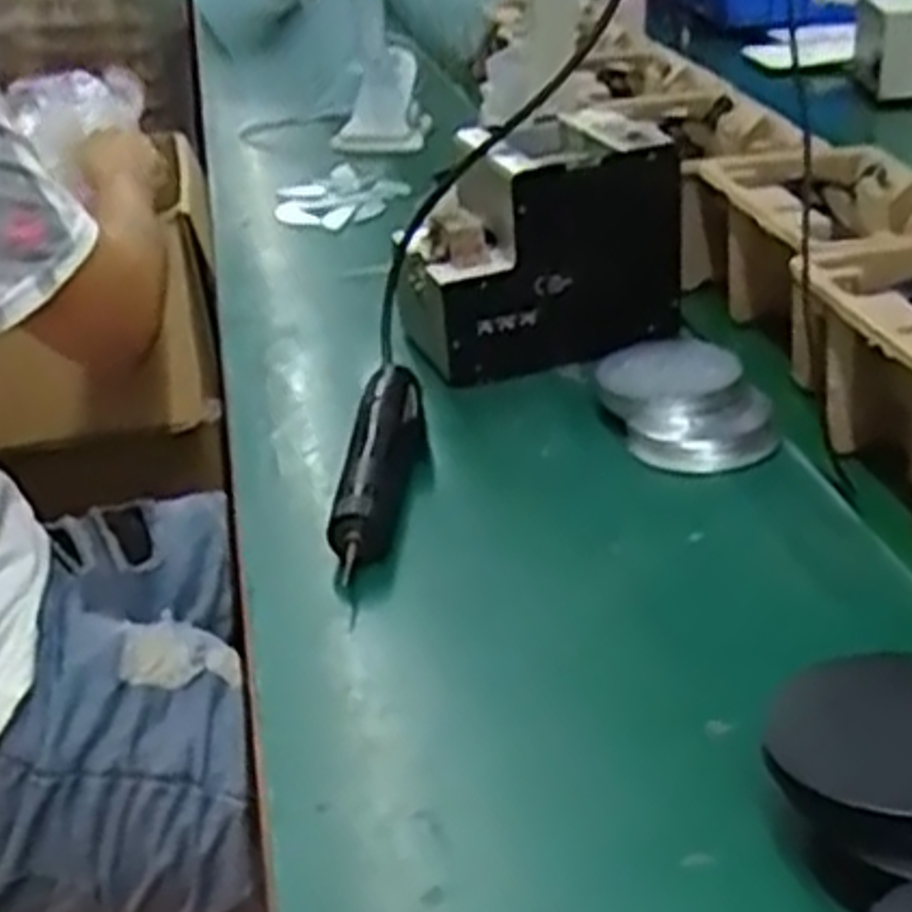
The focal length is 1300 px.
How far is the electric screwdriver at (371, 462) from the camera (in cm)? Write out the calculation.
Edge pixels: (405, 365), (345, 589)
True size across the line of sight ≈ 14.2 cm
Apparent size = √((405 - 345)² + (589 - 365)²) = 232 px
Distance = focal length · true size / apparent size = 1300 · 14.2 / 232 = 79.6 cm
